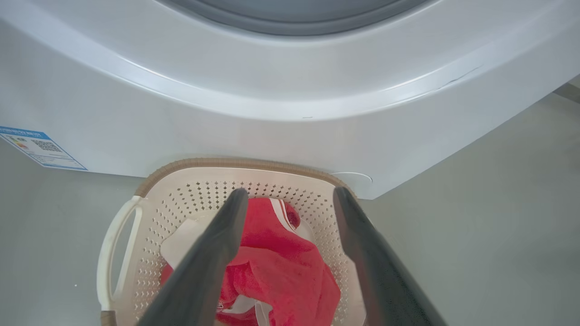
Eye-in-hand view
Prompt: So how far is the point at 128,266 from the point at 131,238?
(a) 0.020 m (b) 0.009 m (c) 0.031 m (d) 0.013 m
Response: c

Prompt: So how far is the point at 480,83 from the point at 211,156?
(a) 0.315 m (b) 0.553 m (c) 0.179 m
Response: a

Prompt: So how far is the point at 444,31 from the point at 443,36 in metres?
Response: 0.005 m

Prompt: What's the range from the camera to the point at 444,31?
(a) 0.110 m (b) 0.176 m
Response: b

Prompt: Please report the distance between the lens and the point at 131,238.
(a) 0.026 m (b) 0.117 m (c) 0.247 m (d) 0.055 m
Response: c

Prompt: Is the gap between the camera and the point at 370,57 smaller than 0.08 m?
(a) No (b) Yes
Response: a

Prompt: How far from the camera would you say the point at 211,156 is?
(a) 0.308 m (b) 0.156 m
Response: a

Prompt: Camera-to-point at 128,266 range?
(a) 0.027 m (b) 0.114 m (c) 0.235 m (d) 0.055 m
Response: c

